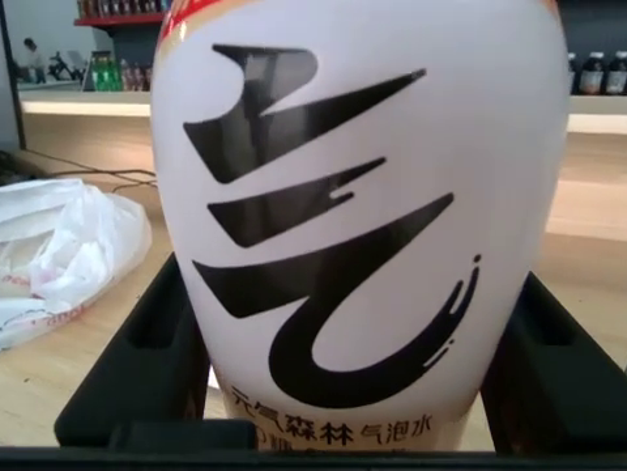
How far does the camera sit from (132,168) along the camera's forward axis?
82.6 cm

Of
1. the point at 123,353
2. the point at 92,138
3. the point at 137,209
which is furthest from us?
the point at 92,138

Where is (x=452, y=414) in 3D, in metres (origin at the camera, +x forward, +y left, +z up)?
(0.084, -0.027, -0.035)

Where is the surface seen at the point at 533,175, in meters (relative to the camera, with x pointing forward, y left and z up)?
(0.063, -0.033, 0.009)

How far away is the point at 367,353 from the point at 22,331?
445 millimetres

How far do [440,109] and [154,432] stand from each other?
59 mm

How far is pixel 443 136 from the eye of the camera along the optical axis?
0.184 ft

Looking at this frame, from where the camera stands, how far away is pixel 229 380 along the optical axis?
84mm

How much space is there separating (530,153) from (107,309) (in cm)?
49.1

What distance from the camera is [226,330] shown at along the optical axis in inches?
2.96

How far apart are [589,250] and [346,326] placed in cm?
58.3

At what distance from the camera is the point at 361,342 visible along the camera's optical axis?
0.068 metres

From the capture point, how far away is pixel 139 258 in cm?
51.3

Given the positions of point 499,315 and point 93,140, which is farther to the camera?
point 93,140

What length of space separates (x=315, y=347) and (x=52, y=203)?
25.54 inches

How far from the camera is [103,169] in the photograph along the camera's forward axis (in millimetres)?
855

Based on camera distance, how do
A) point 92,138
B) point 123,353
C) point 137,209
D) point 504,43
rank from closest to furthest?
point 504,43
point 123,353
point 137,209
point 92,138

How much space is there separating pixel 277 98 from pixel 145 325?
5.3 cm

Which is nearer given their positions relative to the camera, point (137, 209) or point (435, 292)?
point (435, 292)

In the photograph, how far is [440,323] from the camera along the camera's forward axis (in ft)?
0.228

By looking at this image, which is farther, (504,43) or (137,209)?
(137,209)

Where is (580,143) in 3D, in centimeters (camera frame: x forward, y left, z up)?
(52.6, -32.9, 11.4)

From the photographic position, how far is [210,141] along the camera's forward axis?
0.061 metres
